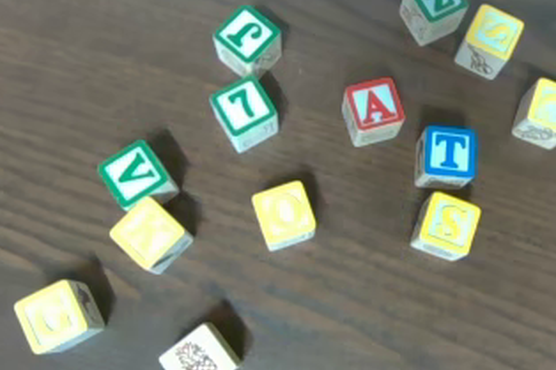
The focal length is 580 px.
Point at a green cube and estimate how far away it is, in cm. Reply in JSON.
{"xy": [133, 172], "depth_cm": 32.1}
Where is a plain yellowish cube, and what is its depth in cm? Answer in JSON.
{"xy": [153, 238], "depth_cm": 31.4}
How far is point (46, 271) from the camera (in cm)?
33.5
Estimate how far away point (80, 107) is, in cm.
35.7
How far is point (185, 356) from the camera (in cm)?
30.3
